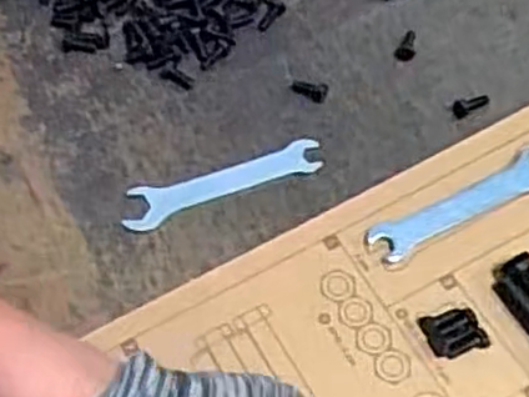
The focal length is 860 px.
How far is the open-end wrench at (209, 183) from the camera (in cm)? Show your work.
Opposite edges: (121, 222), (323, 164)
Physical size across the line of sight ≈ 11.3 cm
Size in pixels = √((323 − 121)² + (222 − 164)²) = 210 px
Depth = focal length × physical size ÷ size in pixels = 860 × 11.3 ÷ 210 = 46.3 cm
